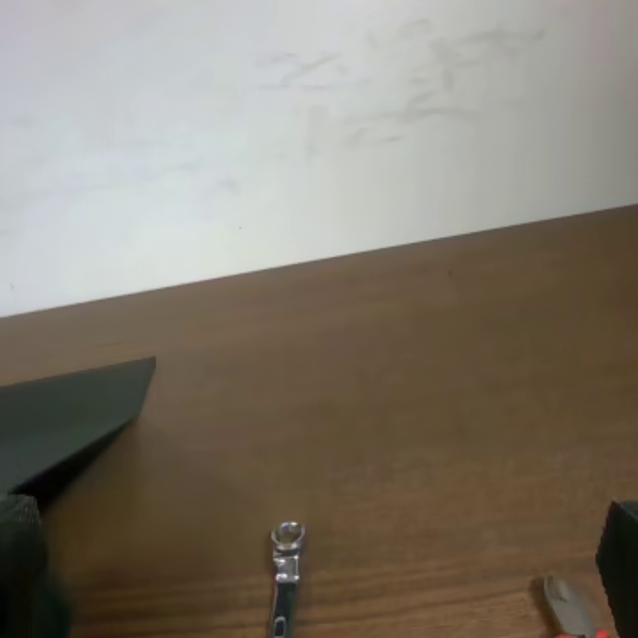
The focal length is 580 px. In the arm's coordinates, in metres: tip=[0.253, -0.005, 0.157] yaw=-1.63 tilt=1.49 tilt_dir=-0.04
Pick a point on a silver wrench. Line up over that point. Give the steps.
Silver wrench: pixel (284, 566)
Spot straight below the gripper: below the picture
Error right in the picture ≈ -0.052 m
Error up in the picture ≈ 0.128 m
Picture right, in the arm's axes = (cos(yaw), sin(yaw)) = (cos(-1.63), sin(-1.63)) = (-0.059, -0.998)
Picture up, in the arm's axes = (-sin(yaw), cos(yaw)) = (0.998, -0.059)
Move = error right * picture right + error up * picture up = -0.052 * (-0.059, -0.998) + 0.128 * (0.998, -0.059) = (0.131, 0.044) m
Target = tip + move = (0.253, -0.005) + (0.131, 0.044) = (0.384, 0.039) m
Length of the move = sqrt(0.131^2 + 0.044^2) = 0.138 m
Already lined up (within 0.02 m)? 0.138 >= 0.02, so no
